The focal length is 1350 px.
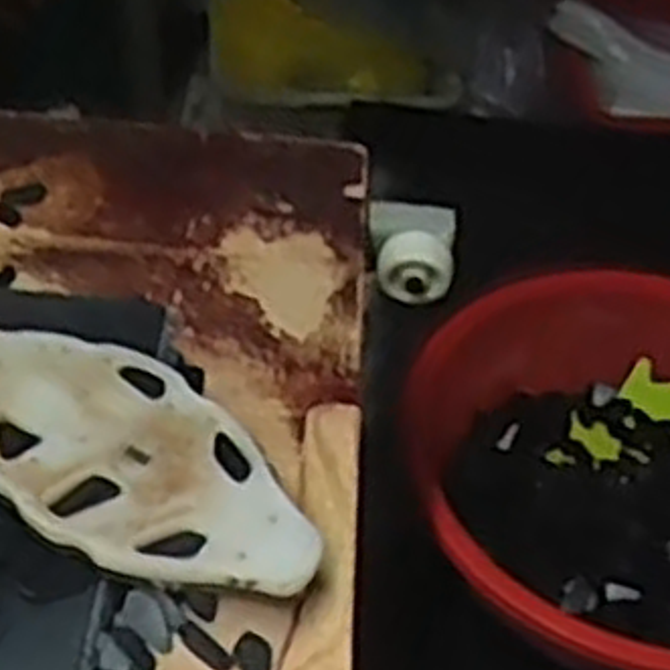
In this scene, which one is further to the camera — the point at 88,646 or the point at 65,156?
the point at 65,156

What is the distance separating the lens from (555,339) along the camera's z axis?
1.207 m

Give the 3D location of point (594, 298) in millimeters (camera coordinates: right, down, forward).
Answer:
(227, -31, 1206)

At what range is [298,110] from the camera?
173.3 cm

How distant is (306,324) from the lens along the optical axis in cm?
71.4

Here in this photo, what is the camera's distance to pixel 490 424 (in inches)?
46.61

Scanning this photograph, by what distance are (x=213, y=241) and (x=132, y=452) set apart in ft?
0.613

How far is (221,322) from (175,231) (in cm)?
7.4

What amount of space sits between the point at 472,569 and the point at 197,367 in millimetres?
371

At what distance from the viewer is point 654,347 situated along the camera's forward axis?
4.026 ft

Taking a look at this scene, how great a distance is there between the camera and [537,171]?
1499 millimetres

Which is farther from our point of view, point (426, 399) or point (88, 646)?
point (426, 399)

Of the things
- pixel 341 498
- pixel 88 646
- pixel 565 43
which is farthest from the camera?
pixel 565 43

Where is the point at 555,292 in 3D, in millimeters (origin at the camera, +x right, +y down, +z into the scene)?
(191, -36, 1192)

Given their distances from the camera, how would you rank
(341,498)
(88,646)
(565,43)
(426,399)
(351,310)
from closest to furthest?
(88,646) < (341,498) < (351,310) < (426,399) < (565,43)

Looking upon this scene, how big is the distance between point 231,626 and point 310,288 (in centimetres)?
21.2

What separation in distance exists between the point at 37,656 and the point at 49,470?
84 millimetres

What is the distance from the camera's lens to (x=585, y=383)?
48.17 inches

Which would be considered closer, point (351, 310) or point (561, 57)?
point (351, 310)

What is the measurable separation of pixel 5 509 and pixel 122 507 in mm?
61

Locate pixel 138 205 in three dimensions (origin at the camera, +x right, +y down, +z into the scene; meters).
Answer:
(-0.111, -0.073, 0.762)

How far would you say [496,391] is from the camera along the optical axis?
3.990 feet

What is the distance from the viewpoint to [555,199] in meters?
1.485
